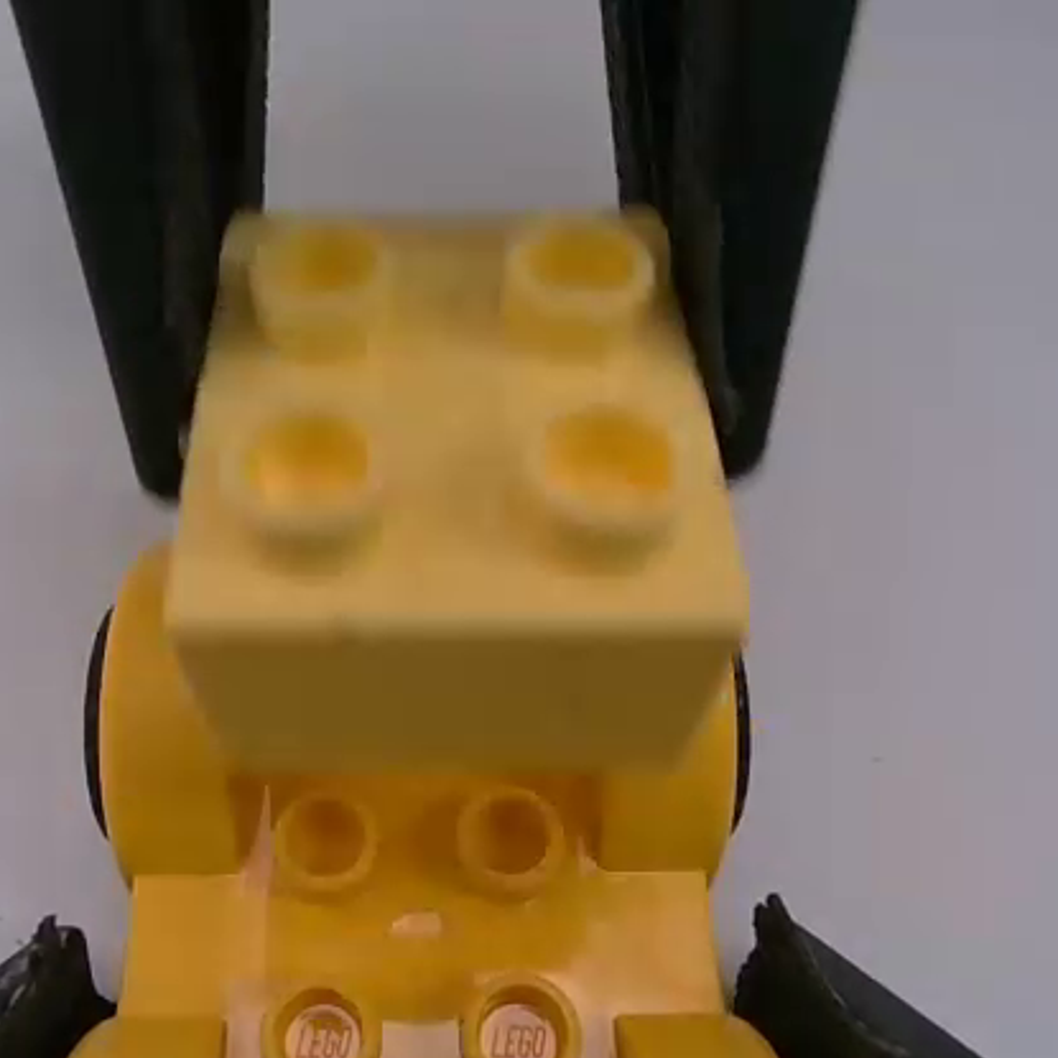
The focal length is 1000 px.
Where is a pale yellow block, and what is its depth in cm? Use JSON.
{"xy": [460, 554], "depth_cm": 5.9}
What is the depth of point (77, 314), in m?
0.156
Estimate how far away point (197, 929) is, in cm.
8.7
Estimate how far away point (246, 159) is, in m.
0.084
